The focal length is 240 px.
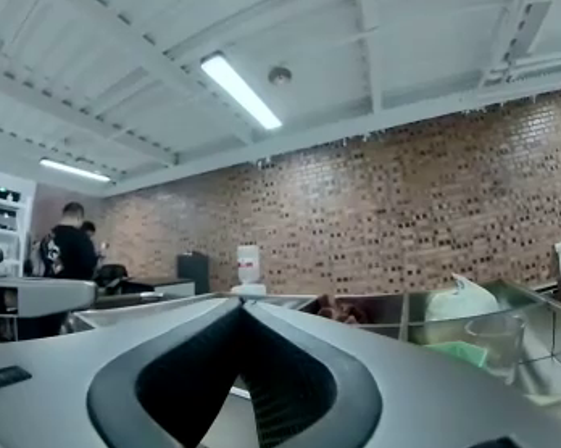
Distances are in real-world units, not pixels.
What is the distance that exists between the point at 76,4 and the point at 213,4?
48.88 inches

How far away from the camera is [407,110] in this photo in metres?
3.300

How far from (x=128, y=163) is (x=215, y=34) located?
4328 millimetres

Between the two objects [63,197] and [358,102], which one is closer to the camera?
[358,102]

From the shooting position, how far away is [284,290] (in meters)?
3.867

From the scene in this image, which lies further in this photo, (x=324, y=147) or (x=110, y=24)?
(x=324, y=147)

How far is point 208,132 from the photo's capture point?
4.067 meters

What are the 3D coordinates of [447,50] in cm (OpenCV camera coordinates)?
(227.1, -208.1, 239.1)

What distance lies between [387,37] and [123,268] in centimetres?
486.4

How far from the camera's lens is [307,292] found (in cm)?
374.9

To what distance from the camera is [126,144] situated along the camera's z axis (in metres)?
3.720

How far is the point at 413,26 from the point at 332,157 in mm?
2125

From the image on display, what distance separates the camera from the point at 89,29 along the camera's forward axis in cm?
147.1

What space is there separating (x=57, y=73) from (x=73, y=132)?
1.781 metres

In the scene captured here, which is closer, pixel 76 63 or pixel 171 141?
pixel 76 63

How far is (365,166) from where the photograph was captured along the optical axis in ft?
11.641

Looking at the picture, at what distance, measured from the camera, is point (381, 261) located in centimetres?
341.2

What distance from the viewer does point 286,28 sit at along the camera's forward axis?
201.6 cm

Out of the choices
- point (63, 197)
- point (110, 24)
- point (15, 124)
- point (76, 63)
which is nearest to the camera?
point (110, 24)

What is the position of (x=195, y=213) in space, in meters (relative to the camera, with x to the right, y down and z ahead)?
(-1.656, -0.175, 4.580)

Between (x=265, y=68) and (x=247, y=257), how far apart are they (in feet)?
8.905

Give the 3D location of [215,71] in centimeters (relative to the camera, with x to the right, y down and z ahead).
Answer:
(-56.7, -137.7, 185.7)

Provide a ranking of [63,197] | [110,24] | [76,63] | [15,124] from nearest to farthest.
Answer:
[110,24] < [76,63] < [15,124] < [63,197]
